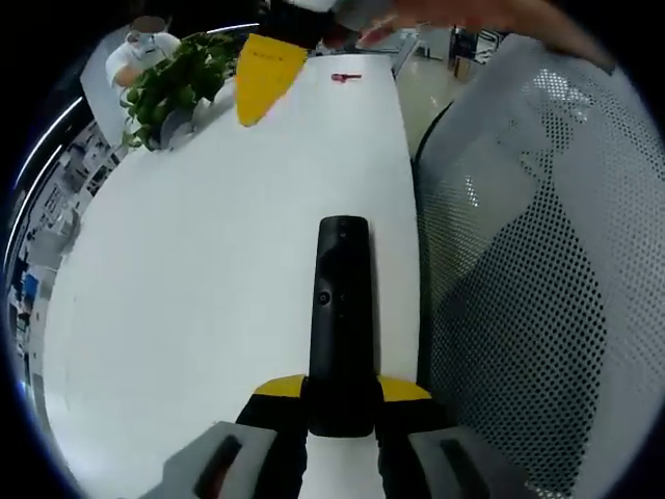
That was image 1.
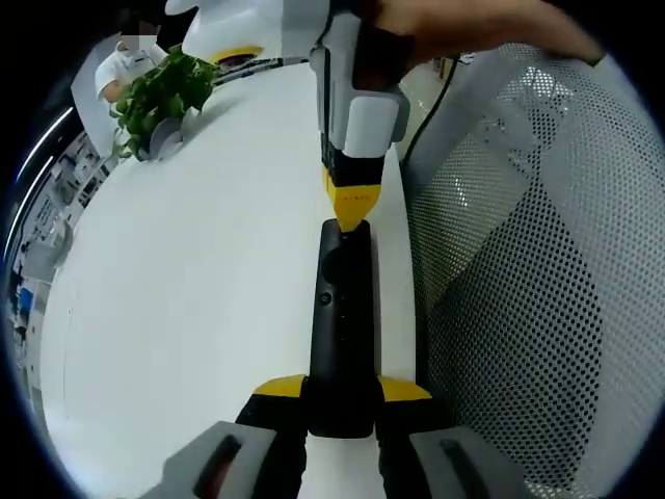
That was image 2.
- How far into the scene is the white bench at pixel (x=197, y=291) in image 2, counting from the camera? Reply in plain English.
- The z-distance from the camera to the white bench at pixel (x=197, y=291) in image 2 is 16.3 centimetres.
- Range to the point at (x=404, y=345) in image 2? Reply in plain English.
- The point at (x=404, y=345) in image 2 lies at roughly 13.5 centimetres from the camera.
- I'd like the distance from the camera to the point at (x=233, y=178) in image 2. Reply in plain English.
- In camera coordinates, the point at (x=233, y=178) in image 2 has a depth of 24.1 centimetres.
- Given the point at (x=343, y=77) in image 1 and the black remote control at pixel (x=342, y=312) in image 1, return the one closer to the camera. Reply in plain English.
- Measured from the camera, the closer of the point at (x=343, y=77) in image 1 and the black remote control at pixel (x=342, y=312) in image 1 is the black remote control at pixel (x=342, y=312) in image 1.
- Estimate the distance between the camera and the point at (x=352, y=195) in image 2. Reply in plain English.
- In camera coordinates, the point at (x=352, y=195) in image 2 has a depth of 12.5 centimetres.
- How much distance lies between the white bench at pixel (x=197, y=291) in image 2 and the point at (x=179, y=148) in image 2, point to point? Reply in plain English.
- distance from the white bench at pixel (x=197, y=291) in image 2 to the point at (x=179, y=148) in image 2 is roughly 43.2 centimetres
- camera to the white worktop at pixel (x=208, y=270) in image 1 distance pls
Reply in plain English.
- The white worktop at pixel (x=208, y=270) in image 1 has a depth from the camera of 17.2 centimetres.
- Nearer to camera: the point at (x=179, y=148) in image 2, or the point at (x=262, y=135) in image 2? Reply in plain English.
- Weighing the point at (x=179, y=148) in image 2 against the point at (x=262, y=135) in image 2 for camera distance, the nearer is the point at (x=262, y=135) in image 2.
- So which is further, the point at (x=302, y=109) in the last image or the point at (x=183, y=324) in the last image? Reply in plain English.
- Given the point at (x=302, y=109) in the last image and the point at (x=183, y=324) in the last image, the farther one from the lens is the point at (x=302, y=109) in the last image.
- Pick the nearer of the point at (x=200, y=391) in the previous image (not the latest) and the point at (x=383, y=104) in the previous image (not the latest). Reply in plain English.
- Out of the point at (x=200, y=391) in the previous image (not the latest) and the point at (x=383, y=104) in the previous image (not the latest), closest to the camera is the point at (x=200, y=391) in the previous image (not the latest).
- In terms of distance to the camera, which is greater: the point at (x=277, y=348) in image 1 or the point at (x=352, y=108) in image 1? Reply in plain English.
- Given the point at (x=277, y=348) in image 1 and the point at (x=352, y=108) in image 1, the farther one from the lens is the point at (x=352, y=108) in image 1.
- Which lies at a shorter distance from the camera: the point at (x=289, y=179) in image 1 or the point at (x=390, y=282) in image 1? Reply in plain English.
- Between the point at (x=390, y=282) in image 1 and the point at (x=289, y=179) in image 1, the nearer to the camera turns out to be the point at (x=390, y=282) in image 1.
